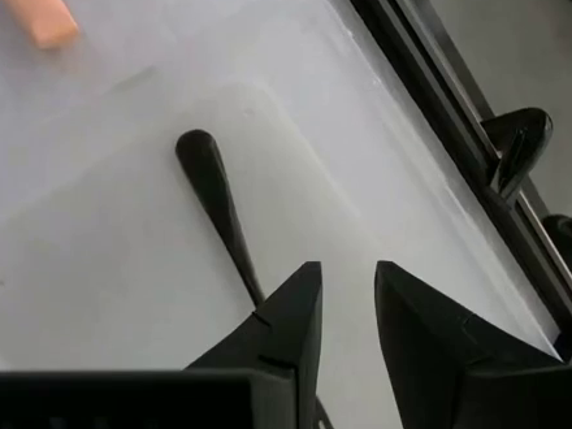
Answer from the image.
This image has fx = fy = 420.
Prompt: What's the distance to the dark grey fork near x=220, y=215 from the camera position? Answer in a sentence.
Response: Relative to the camera, the dark grey fork near x=220, y=215 sits at a depth of 0.210m.

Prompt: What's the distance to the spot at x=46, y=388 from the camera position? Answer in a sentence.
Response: Relative to the camera, the spot at x=46, y=388 sits at a depth of 0.036m.

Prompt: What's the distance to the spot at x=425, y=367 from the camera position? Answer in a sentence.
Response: Relative to the camera, the spot at x=425, y=367 sits at a depth of 0.074m.

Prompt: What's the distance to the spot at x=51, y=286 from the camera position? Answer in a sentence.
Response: Relative to the camera, the spot at x=51, y=286 sits at a depth of 0.180m.

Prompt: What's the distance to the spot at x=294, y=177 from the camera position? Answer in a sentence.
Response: Relative to the camera, the spot at x=294, y=177 sits at a depth of 0.229m.

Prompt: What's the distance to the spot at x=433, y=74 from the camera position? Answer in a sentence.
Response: Relative to the camera, the spot at x=433, y=74 sits at a depth of 0.265m.

